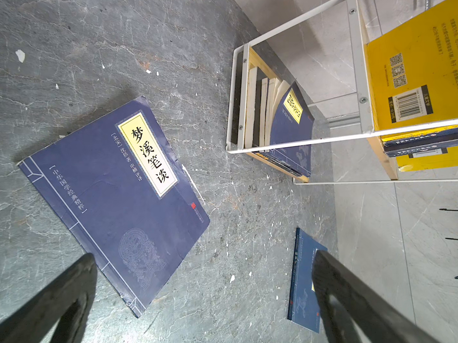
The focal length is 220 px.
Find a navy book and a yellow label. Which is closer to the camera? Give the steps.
Navy book: at (110, 179), depth ~ 22.6 cm
Yellow label: at (140, 138), depth ~ 25.3 cm
Compare the depths: 22.6 < 25.3
Answer: navy book
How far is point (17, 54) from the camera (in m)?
0.189
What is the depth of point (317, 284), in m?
0.091
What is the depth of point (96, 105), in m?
0.235
